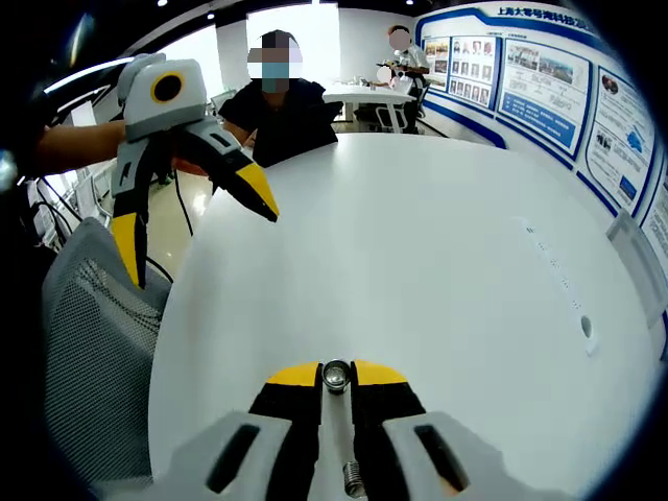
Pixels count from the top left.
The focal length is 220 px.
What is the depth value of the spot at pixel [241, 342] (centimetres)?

19.1 cm

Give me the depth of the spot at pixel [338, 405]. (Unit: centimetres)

15.4 cm

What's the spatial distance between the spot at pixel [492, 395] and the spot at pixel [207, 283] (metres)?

0.340 m

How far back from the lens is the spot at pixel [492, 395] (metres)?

0.141 m

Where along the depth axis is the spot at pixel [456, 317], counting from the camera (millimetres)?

202 mm

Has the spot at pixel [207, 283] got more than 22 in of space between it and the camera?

No

